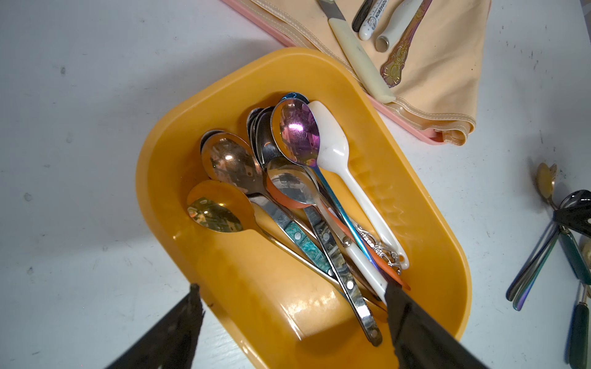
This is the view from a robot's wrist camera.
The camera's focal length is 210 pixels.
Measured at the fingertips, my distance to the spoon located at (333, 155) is 0.125 metres.
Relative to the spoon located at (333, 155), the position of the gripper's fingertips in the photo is lower.
